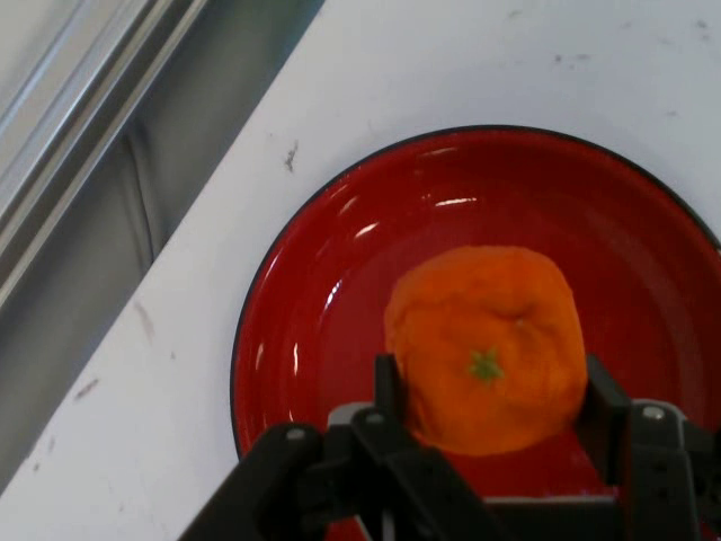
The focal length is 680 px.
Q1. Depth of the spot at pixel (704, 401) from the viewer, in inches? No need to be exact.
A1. approximately 12 inches

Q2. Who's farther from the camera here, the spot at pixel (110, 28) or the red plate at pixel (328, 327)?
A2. the spot at pixel (110, 28)

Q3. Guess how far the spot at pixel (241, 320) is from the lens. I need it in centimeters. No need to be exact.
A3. approximately 37 centimeters

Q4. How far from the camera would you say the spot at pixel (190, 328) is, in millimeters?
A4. approximately 409 millimeters

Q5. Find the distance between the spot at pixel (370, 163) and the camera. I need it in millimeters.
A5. approximately 368 millimeters

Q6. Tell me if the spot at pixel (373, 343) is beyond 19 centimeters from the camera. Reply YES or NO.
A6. YES

